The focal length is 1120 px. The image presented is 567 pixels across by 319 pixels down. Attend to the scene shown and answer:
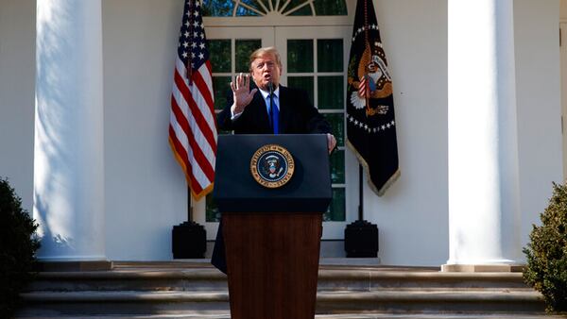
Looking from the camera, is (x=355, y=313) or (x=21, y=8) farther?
(x=21, y=8)

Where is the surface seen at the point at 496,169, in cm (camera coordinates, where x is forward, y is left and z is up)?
(1012, -193, -9)

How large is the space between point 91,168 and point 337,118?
13.8 ft

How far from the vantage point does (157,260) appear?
13398 millimetres

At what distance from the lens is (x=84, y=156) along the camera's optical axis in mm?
10422

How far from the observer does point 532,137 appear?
1366cm

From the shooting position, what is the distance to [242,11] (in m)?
14.0

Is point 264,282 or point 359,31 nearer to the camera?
point 264,282

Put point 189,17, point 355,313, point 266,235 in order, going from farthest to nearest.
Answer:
point 189,17 > point 355,313 > point 266,235

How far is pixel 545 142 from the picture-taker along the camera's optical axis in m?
13.6

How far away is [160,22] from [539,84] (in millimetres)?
4710

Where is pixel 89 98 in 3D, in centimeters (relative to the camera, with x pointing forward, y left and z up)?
(1049, 182, 57)

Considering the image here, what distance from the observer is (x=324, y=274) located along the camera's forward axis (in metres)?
9.91

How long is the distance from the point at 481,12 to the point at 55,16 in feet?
13.0

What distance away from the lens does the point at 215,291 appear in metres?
9.80

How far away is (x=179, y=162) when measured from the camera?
13344mm

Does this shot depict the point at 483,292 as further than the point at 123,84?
No

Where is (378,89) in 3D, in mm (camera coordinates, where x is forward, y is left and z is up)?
(13438, -1141, 846)

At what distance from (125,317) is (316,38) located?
5.64m

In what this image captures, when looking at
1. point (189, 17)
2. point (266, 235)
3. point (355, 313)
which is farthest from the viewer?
point (189, 17)

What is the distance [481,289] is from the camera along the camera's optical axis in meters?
9.79

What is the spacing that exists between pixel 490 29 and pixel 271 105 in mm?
3640

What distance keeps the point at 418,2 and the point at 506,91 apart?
388cm
